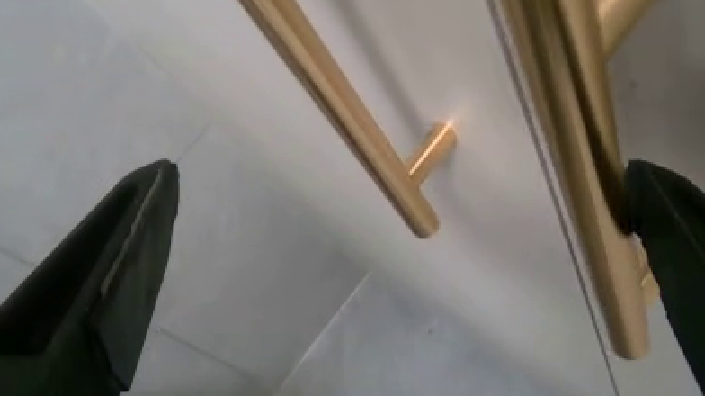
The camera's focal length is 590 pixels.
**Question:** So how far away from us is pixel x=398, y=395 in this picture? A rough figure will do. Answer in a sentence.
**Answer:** That's 831mm.

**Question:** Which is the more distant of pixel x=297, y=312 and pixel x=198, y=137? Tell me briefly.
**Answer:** Pixel x=297, y=312, I'd say.

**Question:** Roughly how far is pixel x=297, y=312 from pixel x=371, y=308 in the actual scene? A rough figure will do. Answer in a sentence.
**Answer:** It's about 119mm.

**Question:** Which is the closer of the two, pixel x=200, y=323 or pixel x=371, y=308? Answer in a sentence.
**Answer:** Pixel x=200, y=323 is closer to the camera.

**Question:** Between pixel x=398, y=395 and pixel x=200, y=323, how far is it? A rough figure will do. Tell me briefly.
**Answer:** Approximately 295mm.

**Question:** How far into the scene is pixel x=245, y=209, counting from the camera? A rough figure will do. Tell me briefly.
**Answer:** 731mm.

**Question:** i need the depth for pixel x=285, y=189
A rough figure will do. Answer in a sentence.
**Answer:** Pixel x=285, y=189 sits about 756mm away.

